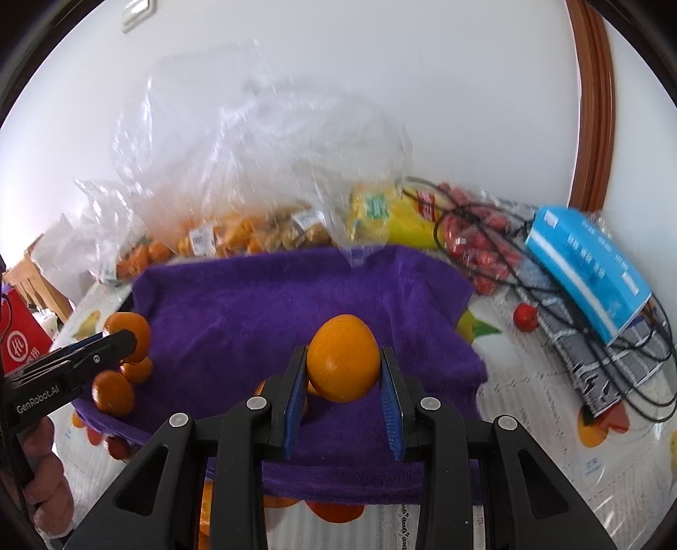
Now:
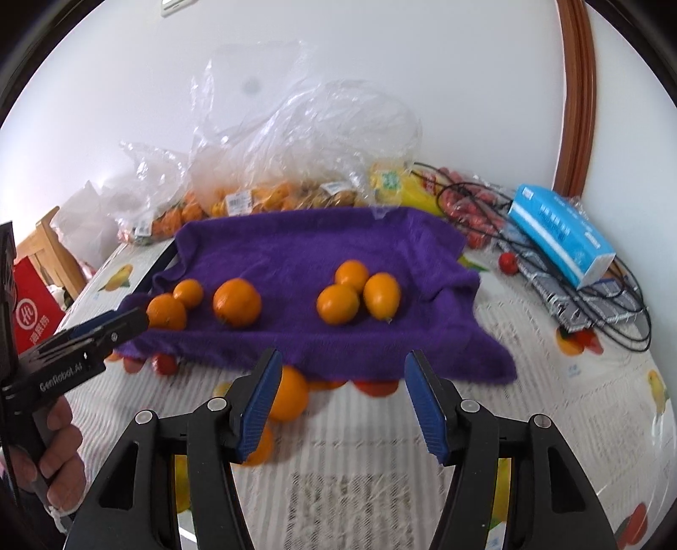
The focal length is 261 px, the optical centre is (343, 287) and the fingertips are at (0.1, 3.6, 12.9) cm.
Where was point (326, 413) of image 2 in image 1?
[277, 532]
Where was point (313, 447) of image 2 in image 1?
out of view
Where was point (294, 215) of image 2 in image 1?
[256, 261]
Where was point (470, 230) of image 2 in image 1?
[478, 273]
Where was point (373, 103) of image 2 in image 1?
[341, 110]
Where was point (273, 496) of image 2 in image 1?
out of view
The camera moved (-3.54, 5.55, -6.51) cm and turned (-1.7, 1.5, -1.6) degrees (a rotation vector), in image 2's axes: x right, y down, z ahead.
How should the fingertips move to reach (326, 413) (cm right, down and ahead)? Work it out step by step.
Match in image 1: (277, 532)
Lens distortion: too large to triangulate
Depth ≈ 17.0 cm
Right of the camera ≈ -1.2 cm
Down from the camera ≈ 9.0 cm
From the fingertips = (right, down, depth) − fingertips = (-1.2, 9.0, 17.0) − (0.1, 3.6, 12.9) = (-1.3, 5.4, 4.1) cm
Between the fingers? no
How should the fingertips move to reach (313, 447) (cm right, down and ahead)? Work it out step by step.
Match in image 1: out of view, so can't triangulate
Depth ≈ 15.1 cm
Right of the camera ≈ -2.0 cm
Down from the camera ≈ 10.7 cm
From the fingertips = (right, down, depth) − fingertips = (-2.0, 10.7, 15.1) − (0.1, 3.6, 12.9) = (-2.1, 7.1, 2.2) cm
Between the fingers? no
